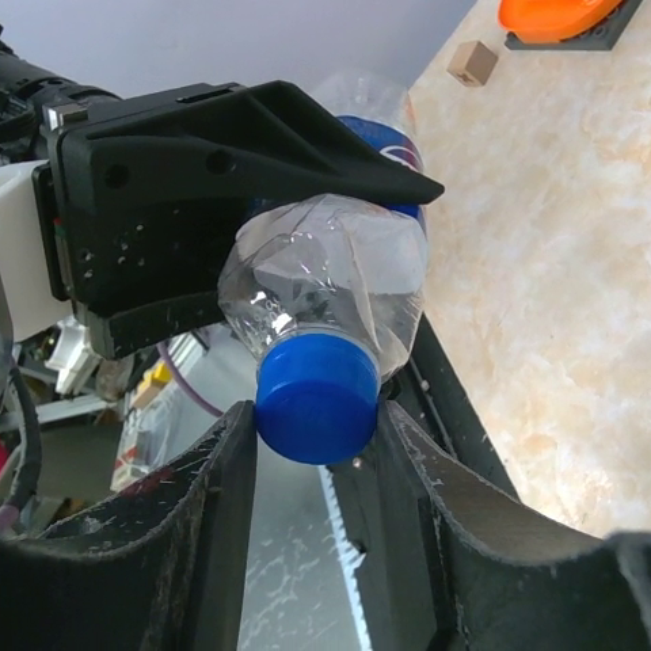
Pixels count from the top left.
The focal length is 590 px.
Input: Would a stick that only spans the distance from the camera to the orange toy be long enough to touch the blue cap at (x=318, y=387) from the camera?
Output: yes
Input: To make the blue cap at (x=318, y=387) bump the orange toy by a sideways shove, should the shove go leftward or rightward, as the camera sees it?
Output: rightward
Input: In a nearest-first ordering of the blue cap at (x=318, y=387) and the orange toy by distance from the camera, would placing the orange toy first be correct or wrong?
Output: wrong
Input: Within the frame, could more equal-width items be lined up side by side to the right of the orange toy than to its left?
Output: no
